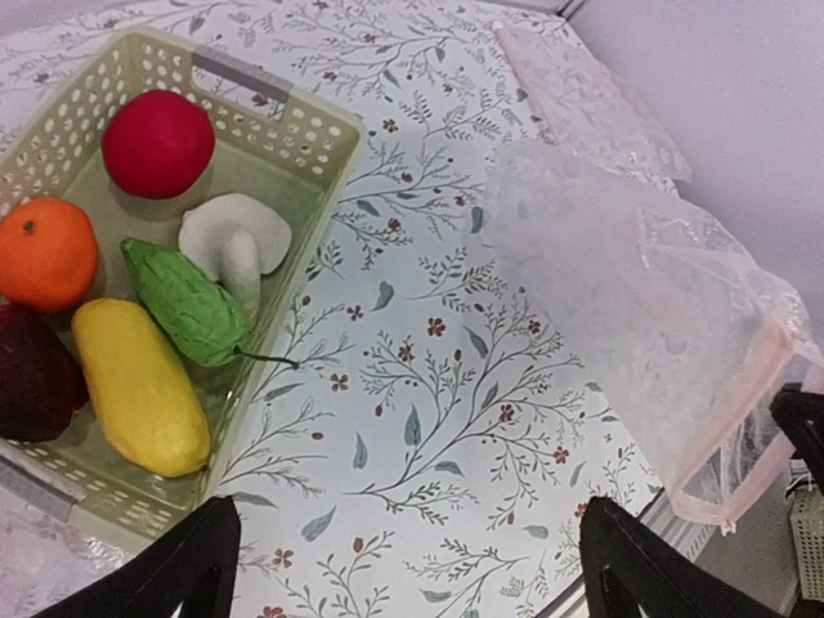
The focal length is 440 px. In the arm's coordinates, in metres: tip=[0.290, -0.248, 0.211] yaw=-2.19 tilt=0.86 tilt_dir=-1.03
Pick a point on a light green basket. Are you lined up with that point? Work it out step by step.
Light green basket: at (287, 157)
Spot straight below the gripper: (279, 471)
Error right in the picture ≈ -0.017 m
Error up in the picture ≈ 0.232 m
Picture right, in the arm's axes = (cos(yaw), sin(yaw)) = (cos(-2.19), sin(-2.19)) = (-0.580, -0.814)
Picture up, in the arm's axes = (-sin(yaw), cos(yaw)) = (0.814, -0.580)
Move = error right * picture right + error up * picture up = -0.017 * (-0.580, -0.814) + 0.232 * (0.814, -0.580) = (0.199, -0.121) m
Target = tip + move = (0.290, -0.248) + (0.199, -0.121) = (0.489, -0.369) m
Length of the move = sqrt(0.199^2 + (-0.121)^2) = 0.233 m
Lined up (within 0.02 m)? 0.233 >= 0.02, so no
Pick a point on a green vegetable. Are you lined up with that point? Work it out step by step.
Green vegetable: at (198, 314)
Spot straight below the gripper: (279, 471)
Error right in the picture ≈ -0.059 m
Error up in the picture ≈ 0.082 m
Picture right, in the arm's axes = (cos(yaw), sin(yaw)) = (cos(-2.19), sin(-2.19)) = (-0.580, -0.814)
Picture up, in the arm's axes = (-sin(yaw), cos(yaw)) = (0.814, -0.580)
Move = error right * picture right + error up * picture up = -0.059 * (-0.580, -0.814) + 0.082 * (0.814, -0.580) = (0.101, 0.000) m
Target = tip + move = (0.290, -0.248) + (0.101, 0.000) = (0.391, -0.248) m
Length of the move = sqrt(0.101^2 + 0.000^2) = 0.101 m
Lined up (within 0.02 m)? 0.101 >= 0.02, so no
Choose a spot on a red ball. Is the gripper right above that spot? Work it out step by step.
Red ball: at (159, 140)
Spot straight below the gripper: (279, 471)
Error right in the picture ≈ -0.109 m
Error up in the picture ≈ 0.193 m
Picture right, in the arm's axes = (cos(yaw), sin(yaw)) = (cos(-2.19), sin(-2.19)) = (-0.580, -0.814)
Picture up, in the arm's axes = (-sin(yaw), cos(yaw)) = (0.814, -0.580)
Move = error right * picture right + error up * picture up = -0.109 * (-0.580, -0.814) + 0.193 * (0.814, -0.580) = (0.220, -0.023) m
Target = tip + move = (0.290, -0.248) + (0.220, -0.023) = (0.510, -0.271) m
Length of the move = sqrt(0.220^2 + (-0.023)^2) = 0.221 m
Lined up (within 0.02 m)? 0.221 >= 0.02, so no
